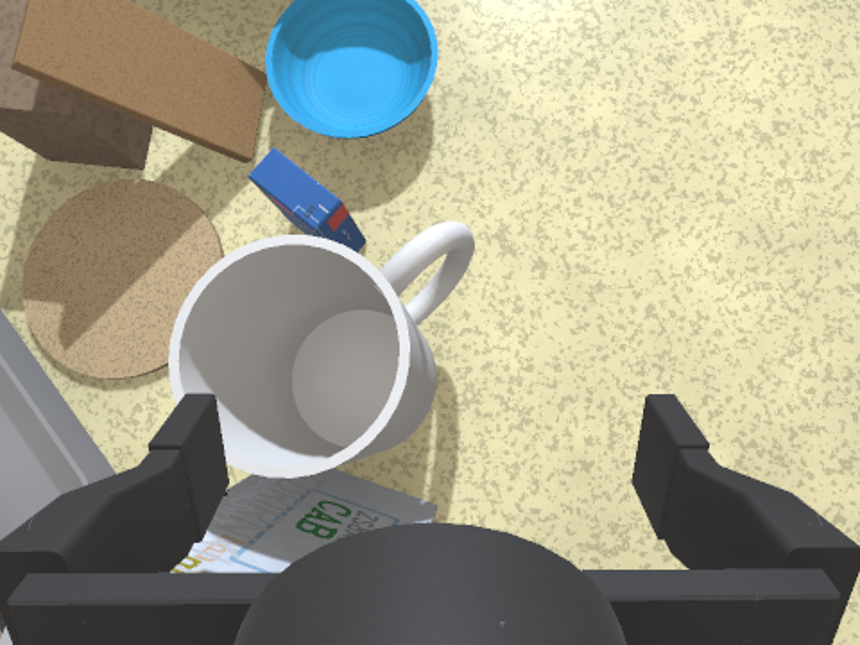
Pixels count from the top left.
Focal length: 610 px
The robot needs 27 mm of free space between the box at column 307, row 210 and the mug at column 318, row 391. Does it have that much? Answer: No.
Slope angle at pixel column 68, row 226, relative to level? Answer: About 0 deg.
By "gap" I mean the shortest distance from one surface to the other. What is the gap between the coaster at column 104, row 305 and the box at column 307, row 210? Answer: About 35 mm.
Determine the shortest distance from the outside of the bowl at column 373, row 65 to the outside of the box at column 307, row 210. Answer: About 24 mm.
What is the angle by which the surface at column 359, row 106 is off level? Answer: About 1 deg.
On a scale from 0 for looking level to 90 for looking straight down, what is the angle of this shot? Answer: About 80 deg.
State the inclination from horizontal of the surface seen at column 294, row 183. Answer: About 0 deg.
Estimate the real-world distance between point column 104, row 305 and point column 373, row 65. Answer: About 174 mm.
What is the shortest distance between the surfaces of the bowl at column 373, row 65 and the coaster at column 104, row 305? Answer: About 63 mm.
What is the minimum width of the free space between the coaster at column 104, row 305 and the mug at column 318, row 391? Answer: About 42 mm.
